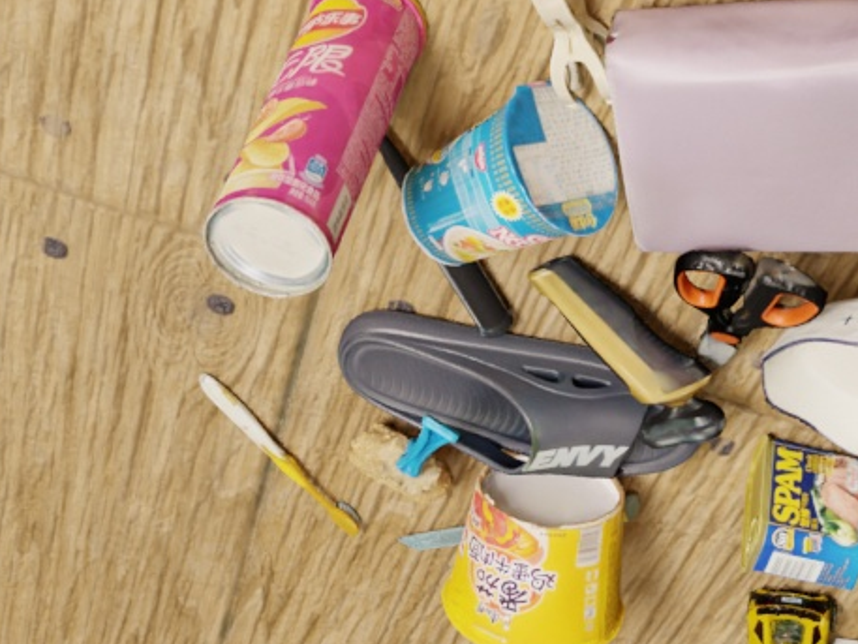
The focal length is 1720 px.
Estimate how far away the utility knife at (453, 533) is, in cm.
135.3
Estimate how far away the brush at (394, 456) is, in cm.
120.2
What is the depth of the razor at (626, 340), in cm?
115.4
